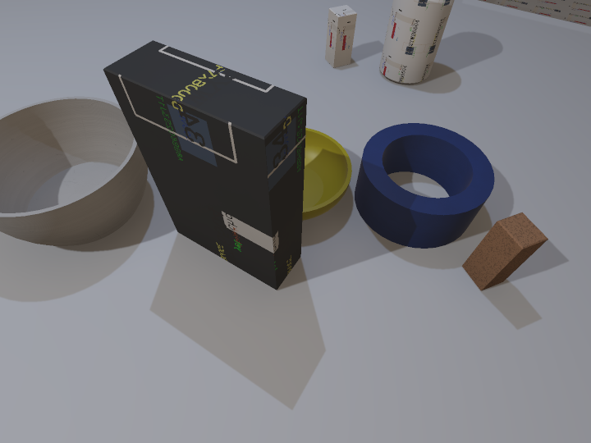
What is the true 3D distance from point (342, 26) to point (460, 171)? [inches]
9.6
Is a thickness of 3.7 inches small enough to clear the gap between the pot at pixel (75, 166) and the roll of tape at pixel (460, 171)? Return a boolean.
True
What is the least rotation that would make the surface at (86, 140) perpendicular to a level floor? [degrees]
20
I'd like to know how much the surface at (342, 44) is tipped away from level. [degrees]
90
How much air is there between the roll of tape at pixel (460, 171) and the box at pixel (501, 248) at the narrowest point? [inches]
0.9
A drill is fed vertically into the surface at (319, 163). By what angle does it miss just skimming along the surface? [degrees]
54
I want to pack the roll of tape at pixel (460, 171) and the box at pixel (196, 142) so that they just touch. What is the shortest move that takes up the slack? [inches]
2.8
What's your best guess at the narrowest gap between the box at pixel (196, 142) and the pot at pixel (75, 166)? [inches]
1.1
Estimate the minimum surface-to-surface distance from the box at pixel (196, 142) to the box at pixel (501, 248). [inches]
5.3
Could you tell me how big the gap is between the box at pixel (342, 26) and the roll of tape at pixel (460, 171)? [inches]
7.3
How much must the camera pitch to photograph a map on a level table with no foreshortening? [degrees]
36
